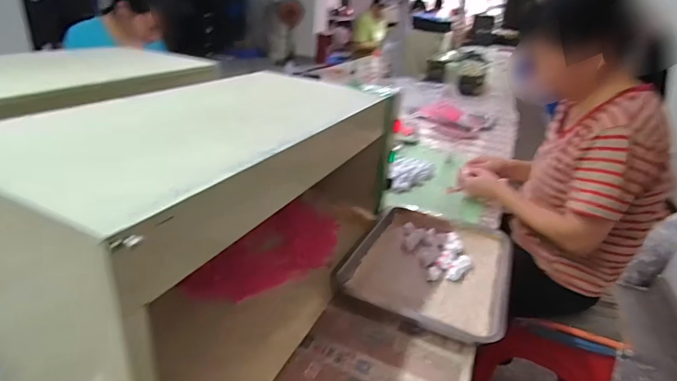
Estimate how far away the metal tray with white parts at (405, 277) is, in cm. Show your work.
Opposite edges: (336, 272), (507, 311)
Real size ≈ 32.5 cm
Apparent size = √((507 - 336)² + (311 - 272)²) = 175 px
Focal length ≈ 390 px
Distance = focal length × real size / apparent size = 390 × 32.5 / 175 = 72.4 cm
